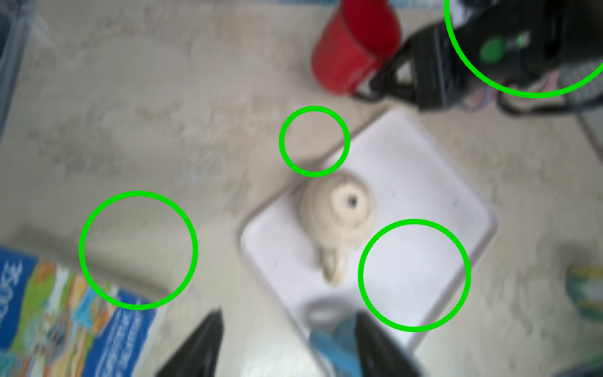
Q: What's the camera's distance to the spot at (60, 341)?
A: 22.4 centimeters
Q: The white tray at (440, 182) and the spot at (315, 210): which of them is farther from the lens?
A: The white tray at (440, 182)
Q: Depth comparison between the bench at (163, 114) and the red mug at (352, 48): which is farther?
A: The bench
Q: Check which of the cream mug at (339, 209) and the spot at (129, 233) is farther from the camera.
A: The spot at (129, 233)
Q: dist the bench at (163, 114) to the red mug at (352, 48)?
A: 29.8 centimeters
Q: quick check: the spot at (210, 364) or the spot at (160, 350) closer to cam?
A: The spot at (210, 364)
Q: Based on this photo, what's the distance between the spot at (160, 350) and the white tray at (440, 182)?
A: 48.5 centimeters
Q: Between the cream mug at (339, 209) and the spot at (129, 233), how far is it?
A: 28.2 centimeters
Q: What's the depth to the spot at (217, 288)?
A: 28.4 centimeters
